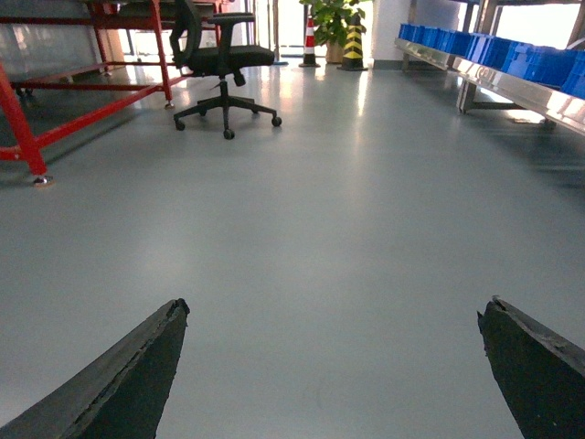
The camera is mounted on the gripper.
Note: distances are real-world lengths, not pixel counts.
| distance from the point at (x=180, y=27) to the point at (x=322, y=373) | 195.8 cm |
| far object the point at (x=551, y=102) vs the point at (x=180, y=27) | the point at (x=180, y=27) |
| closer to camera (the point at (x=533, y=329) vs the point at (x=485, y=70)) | the point at (x=533, y=329) |
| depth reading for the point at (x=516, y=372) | 8.4 cm |
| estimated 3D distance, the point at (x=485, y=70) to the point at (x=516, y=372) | 234.2 cm |
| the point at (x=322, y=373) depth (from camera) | 76.9 cm |
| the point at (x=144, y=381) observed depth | 8.1 cm |
